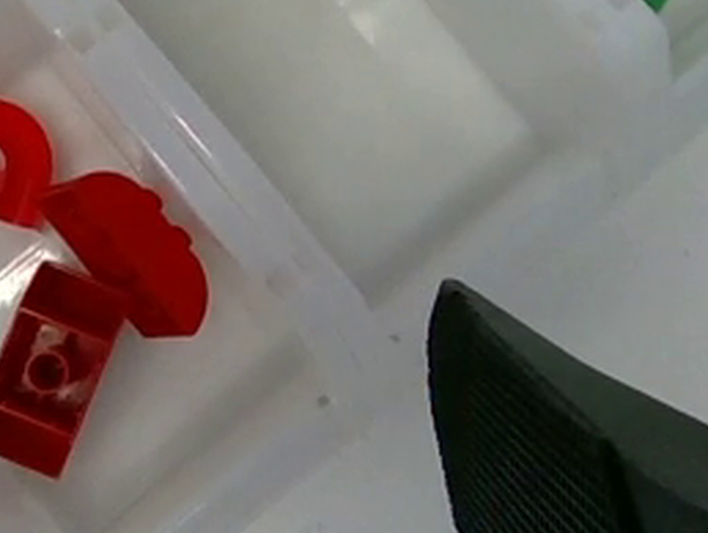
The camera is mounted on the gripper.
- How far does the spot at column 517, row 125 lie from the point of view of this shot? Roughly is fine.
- 40 cm
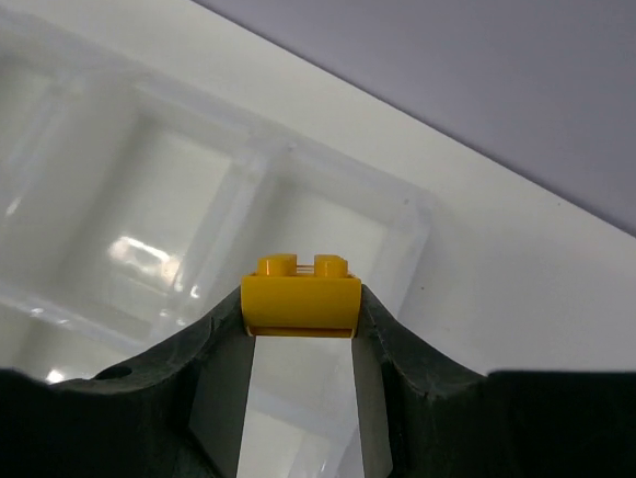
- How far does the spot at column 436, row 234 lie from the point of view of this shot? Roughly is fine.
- 35 cm
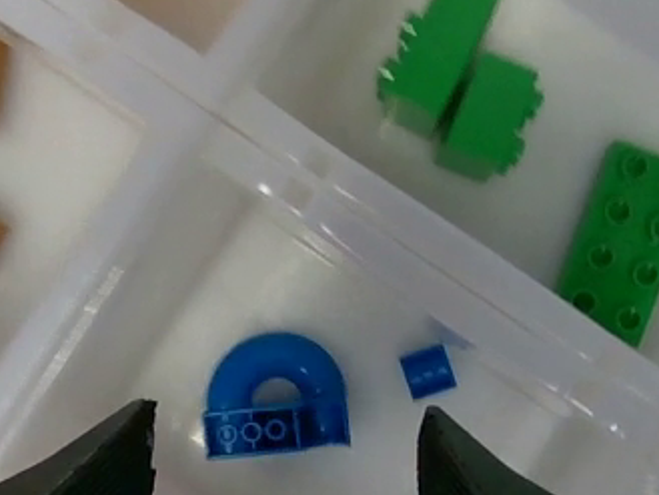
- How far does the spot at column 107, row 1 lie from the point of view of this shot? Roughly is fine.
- 20 cm
